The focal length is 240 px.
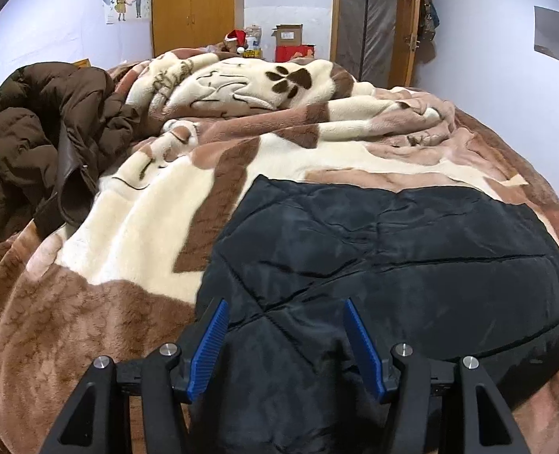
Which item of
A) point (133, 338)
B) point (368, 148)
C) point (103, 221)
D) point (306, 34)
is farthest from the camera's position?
point (306, 34)

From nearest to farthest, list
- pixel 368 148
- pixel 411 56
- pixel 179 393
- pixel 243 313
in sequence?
pixel 179 393 → pixel 243 313 → pixel 368 148 → pixel 411 56

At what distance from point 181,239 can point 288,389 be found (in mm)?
248

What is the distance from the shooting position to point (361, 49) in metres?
2.23

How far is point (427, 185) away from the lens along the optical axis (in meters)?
0.39

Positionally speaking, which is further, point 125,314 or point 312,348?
point 125,314

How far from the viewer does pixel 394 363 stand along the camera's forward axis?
0.216 feet

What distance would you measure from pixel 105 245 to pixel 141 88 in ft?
1.49

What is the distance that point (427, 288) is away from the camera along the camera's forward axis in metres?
0.14

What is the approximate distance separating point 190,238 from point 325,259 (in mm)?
202

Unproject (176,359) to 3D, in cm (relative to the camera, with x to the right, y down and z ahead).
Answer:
(-3.5, 4.4, 6.7)

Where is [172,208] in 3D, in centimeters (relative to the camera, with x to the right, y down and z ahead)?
(-16.4, -3.0, 34.6)

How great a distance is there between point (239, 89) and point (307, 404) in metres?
0.62

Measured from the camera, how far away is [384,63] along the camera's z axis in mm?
2322

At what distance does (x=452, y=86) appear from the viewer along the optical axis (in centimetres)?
146.6

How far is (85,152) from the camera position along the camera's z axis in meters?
0.32

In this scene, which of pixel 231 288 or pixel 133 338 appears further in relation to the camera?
pixel 133 338

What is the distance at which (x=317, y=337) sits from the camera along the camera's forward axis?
0.416ft

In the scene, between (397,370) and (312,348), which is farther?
(312,348)

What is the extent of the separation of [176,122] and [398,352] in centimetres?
58.2

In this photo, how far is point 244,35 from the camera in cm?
149.4

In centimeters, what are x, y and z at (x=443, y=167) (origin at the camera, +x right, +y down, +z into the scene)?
(37.2, -14.0, 44.9)

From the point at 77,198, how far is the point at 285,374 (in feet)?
1.38
